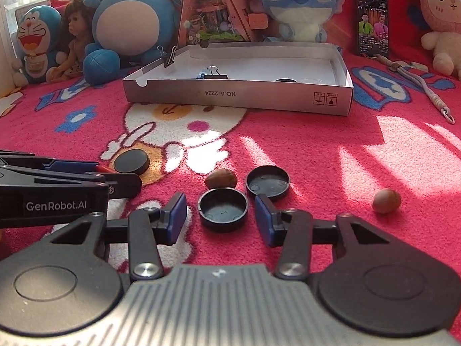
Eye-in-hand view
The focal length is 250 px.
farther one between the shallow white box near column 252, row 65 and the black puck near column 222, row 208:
the shallow white box
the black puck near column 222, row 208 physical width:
1.3 inches
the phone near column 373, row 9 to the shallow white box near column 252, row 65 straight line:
12.7 inches
